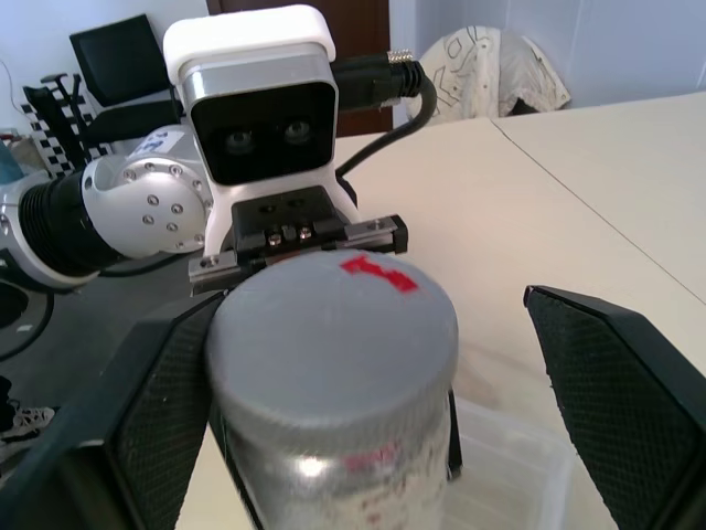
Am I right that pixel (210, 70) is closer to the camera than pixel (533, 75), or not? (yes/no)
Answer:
Yes.
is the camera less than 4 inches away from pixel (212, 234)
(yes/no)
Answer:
No.
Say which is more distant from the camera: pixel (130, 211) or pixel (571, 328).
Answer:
Pixel (130, 211).
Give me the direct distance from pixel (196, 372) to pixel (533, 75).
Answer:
Approximately 48.5 inches.
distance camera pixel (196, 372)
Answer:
Approximately 3.2 inches.
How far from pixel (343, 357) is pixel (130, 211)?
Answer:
Approximately 7.3 inches.
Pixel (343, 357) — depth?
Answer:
Approximately 3.1 inches.
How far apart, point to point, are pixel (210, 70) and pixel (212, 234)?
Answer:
Approximately 2.6 inches.
